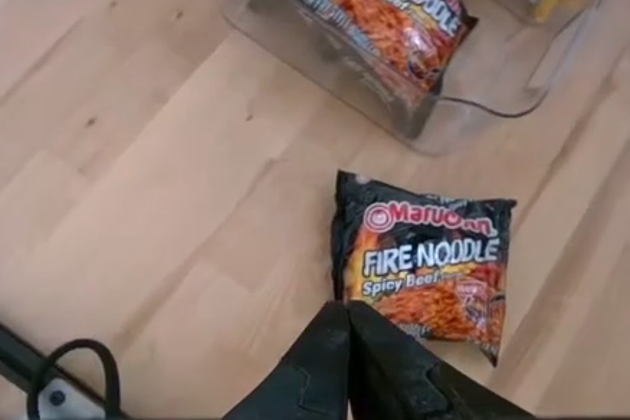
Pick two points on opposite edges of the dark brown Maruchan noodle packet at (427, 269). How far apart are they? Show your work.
Real span: about 13.1 cm
Endpoints: (333, 253), (506, 283)
Span in the image = sqrt((506 - 333)^2 + (283 - 253)^2) = 176 px
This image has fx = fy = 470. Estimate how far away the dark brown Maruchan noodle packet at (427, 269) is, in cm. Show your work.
Distance = focal length * real span / span in the image = 470 * 13.1 / 176 = 35.0 cm
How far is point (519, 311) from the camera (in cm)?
37.5
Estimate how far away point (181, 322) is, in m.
0.331
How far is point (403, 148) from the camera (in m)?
0.379
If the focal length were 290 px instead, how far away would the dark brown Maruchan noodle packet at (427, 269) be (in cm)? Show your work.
Distance = focal length * real span / span in the image = 290 * 13.1 / 176 = 21.6 cm
